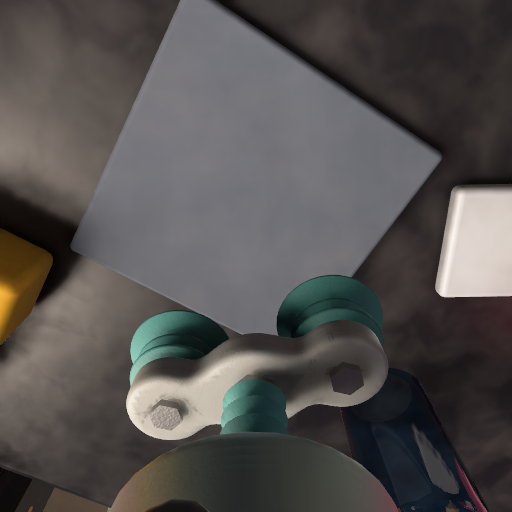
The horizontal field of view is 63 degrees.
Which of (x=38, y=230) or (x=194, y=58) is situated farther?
(x=38, y=230)

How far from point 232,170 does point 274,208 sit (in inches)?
1.43

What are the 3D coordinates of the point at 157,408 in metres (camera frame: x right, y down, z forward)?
(-0.025, 0.039, 0.107)

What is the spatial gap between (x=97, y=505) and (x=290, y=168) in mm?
1656

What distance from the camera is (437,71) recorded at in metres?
0.247

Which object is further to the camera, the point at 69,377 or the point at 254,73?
the point at 69,377

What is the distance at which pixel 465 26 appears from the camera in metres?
0.238

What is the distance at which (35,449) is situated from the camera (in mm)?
368

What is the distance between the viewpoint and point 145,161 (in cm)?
25.8

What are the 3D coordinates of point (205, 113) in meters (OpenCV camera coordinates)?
(-0.030, -0.085, 0.247)

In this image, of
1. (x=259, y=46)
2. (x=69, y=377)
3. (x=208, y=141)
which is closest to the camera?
(x=259, y=46)

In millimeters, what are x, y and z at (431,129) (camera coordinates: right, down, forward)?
(110, -79, 260)

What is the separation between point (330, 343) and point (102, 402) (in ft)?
0.991

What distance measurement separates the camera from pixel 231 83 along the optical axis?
0.788ft

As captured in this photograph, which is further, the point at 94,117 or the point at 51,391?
the point at 51,391

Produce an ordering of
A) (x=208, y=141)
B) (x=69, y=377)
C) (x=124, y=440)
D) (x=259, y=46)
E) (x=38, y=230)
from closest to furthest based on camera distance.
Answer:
(x=259, y=46)
(x=208, y=141)
(x=38, y=230)
(x=69, y=377)
(x=124, y=440)

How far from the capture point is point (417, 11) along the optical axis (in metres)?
0.235

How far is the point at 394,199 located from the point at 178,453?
0.238 meters

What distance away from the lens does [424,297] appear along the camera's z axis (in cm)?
30.8

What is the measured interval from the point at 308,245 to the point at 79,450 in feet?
0.910

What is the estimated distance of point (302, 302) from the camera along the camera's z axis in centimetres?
12.3

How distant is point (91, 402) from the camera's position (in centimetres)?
34.7

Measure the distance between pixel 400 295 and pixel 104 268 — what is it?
0.217 metres
